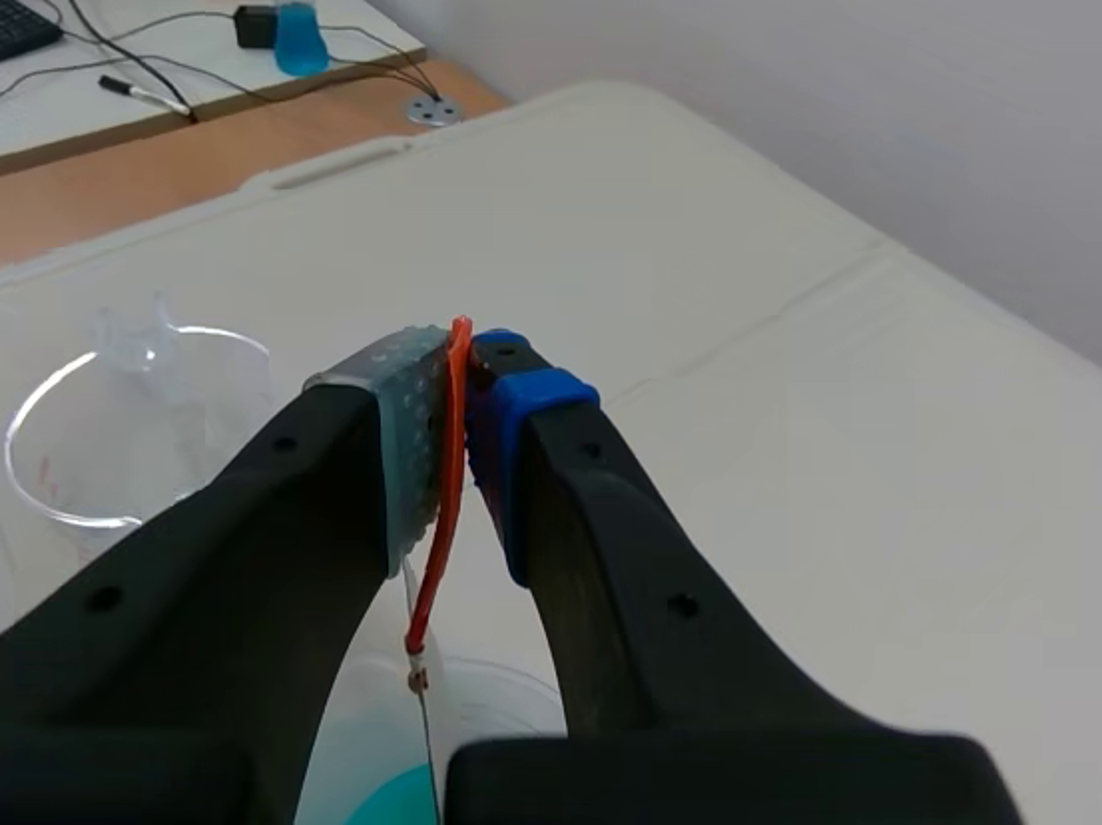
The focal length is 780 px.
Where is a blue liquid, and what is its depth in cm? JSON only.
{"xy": [299, 46], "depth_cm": 100.6}
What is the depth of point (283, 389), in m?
0.402
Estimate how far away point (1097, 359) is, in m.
0.572
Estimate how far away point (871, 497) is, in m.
0.391
